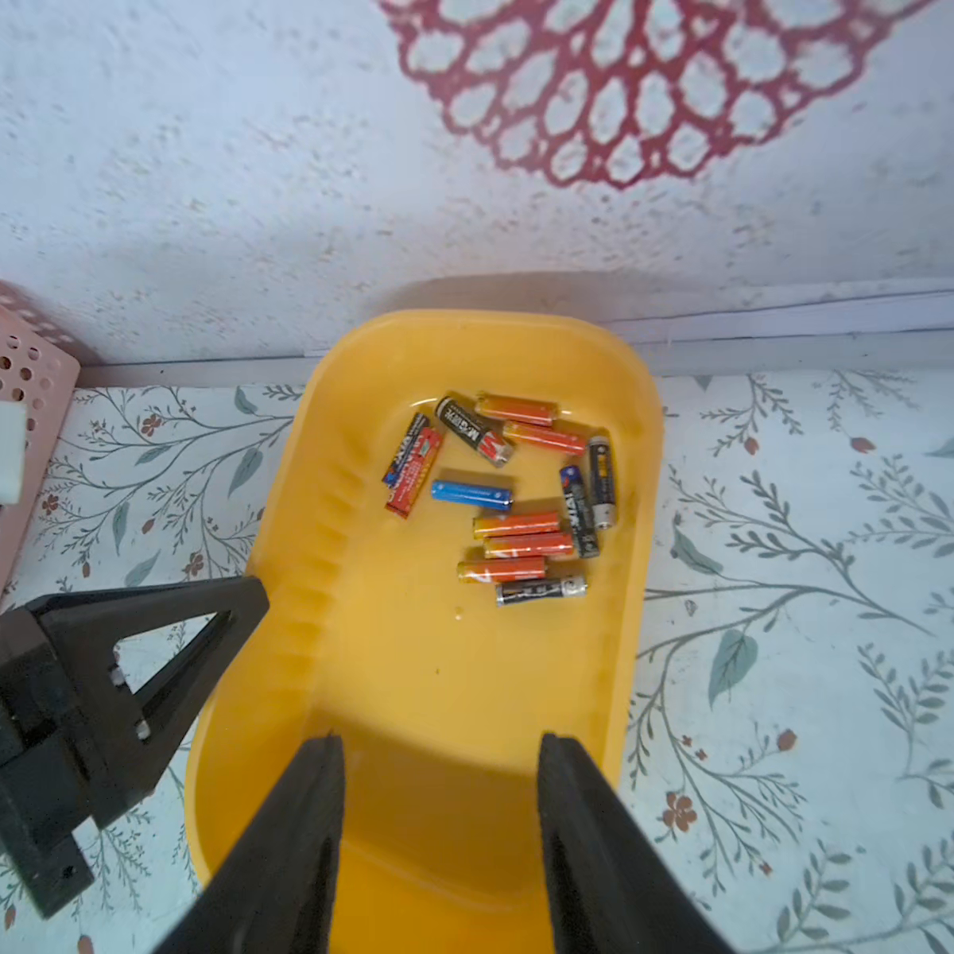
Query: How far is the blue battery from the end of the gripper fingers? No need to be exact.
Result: About 19 cm.
